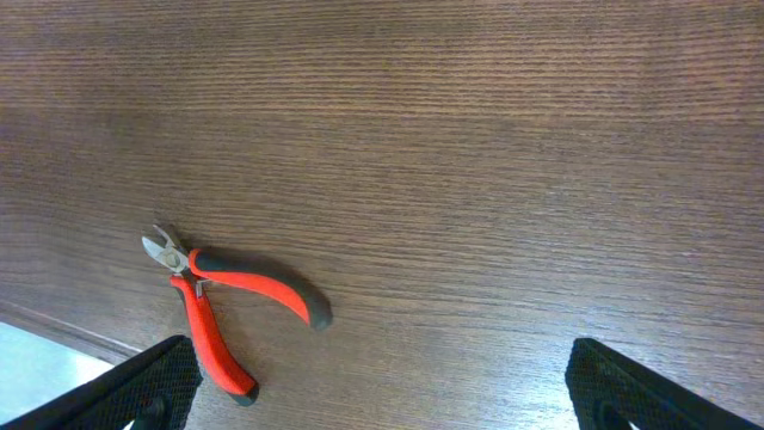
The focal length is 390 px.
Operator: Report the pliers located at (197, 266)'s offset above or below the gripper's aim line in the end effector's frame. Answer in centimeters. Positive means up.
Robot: -3.9
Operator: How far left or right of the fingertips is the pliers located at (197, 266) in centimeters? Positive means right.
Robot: -9.6
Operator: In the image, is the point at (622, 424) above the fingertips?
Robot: no
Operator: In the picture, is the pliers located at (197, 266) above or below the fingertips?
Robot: above
